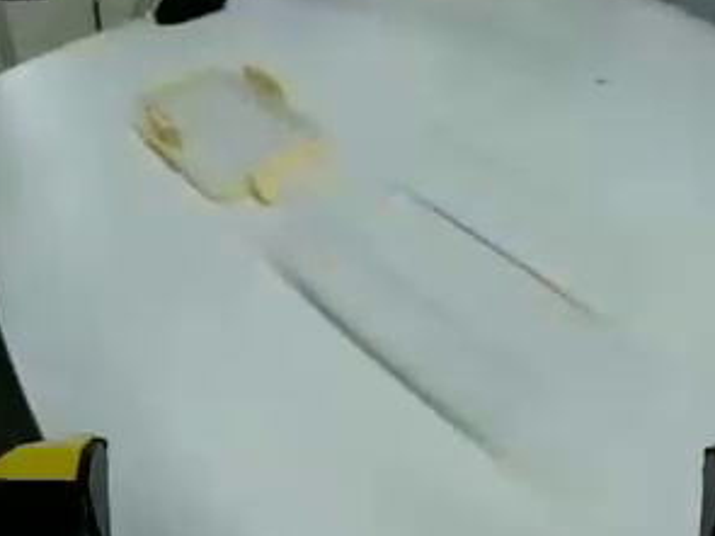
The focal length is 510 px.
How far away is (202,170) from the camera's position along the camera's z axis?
354mm

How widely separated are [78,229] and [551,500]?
0.324 m

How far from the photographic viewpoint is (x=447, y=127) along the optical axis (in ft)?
1.333

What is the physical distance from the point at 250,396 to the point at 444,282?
0.414ft

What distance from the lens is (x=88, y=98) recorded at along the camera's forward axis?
43.6cm

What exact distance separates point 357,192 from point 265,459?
7.55 inches

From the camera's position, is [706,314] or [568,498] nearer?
[568,498]

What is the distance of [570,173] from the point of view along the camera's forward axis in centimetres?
37.2

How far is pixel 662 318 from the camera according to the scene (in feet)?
0.900

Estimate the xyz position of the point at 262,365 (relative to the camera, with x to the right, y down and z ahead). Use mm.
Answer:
(-48, 49, 253)

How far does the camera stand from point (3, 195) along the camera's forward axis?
0.335 m

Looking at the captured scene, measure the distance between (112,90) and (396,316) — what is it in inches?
14.51

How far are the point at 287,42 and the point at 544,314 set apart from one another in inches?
16.19

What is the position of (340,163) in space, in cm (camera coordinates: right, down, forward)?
(-1.3, -7.5, 36.7)

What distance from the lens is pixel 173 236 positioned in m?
0.311

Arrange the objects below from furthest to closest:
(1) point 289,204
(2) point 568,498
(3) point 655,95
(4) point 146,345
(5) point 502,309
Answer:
(3) point 655,95 → (1) point 289,204 → (5) point 502,309 → (4) point 146,345 → (2) point 568,498

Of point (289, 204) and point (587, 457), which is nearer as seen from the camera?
point (587, 457)

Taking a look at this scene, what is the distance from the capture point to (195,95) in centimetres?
43.3

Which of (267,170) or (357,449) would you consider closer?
(357,449)

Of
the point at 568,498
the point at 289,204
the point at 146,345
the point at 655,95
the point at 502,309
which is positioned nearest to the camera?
the point at 568,498

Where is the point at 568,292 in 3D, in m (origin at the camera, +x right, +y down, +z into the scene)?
(0.125, 0.016, 0.289)

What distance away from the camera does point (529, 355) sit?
258 millimetres

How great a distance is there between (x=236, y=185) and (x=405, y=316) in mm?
153
